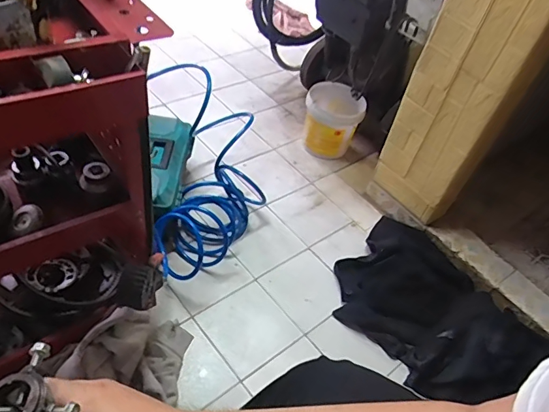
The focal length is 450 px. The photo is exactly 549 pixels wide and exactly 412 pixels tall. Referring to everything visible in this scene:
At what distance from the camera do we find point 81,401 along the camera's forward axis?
349mm

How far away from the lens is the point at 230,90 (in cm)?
203.0

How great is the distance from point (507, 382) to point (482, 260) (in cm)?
40.9

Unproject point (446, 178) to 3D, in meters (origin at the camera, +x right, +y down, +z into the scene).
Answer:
(0.518, -0.082, 1.346)

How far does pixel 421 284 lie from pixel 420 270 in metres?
0.05

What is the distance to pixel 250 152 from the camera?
5.488ft

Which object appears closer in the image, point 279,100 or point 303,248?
point 303,248

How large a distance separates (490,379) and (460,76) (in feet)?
2.51

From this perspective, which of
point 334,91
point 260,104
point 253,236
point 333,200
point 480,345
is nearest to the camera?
point 480,345

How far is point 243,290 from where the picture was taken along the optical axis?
1216 millimetres

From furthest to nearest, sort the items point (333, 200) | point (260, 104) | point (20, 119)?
point (260, 104), point (333, 200), point (20, 119)

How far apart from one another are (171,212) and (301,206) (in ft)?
1.63

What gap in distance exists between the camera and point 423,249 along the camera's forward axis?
137.3cm

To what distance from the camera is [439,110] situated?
48.33 inches

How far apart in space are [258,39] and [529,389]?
229.6 centimetres

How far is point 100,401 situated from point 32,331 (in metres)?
0.72

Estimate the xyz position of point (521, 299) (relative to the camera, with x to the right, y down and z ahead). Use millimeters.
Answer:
(714, 270, 1278)

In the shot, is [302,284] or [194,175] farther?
[194,175]

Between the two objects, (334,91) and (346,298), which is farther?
(334,91)

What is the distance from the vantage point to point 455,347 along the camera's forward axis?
1087mm

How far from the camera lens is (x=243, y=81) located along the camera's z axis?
2070 millimetres

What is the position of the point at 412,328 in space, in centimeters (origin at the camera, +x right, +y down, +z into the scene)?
(36.1, 31.8, 115.3)

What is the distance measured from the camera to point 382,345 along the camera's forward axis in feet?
3.77
